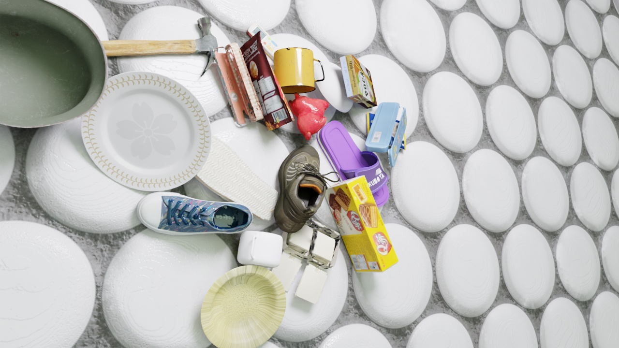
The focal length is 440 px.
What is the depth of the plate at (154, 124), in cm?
86.1
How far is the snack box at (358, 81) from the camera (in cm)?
115.6
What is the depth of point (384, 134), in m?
1.149
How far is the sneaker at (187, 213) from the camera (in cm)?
89.6
